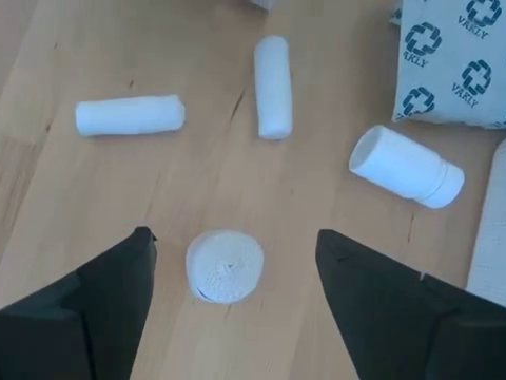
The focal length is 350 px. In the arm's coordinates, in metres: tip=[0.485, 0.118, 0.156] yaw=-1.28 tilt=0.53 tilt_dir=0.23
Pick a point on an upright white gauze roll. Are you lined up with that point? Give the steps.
Upright white gauze roll: pixel (225, 267)
Going straight down, the gripper lands at: (213, 249)
Error right in the picture: about 0.007 m
Error up in the picture: about -0.011 m
Picture right, in the arm's axes = (cos(yaw), sin(yaw)) = (cos(-1.28), sin(-1.28)) = (0.287, -0.958)
Picture up, in the arm's axes = (-sin(yaw), cos(yaw)) = (0.958, 0.287)
Move = error right * picture right + error up * picture up = 0.007 * (0.287, -0.958) + (-0.011) * (0.958, 0.287) = (-0.009, -0.010) m
Goal = tip + move = (0.485, 0.118) + (-0.009, -0.010) = (0.476, 0.108) m
Length of the move = sqrt((-0.009)^2 + (-0.010)^2) = 0.013 m
Lined up (within 0.02 m)? 0.013 < 0.02, so yes
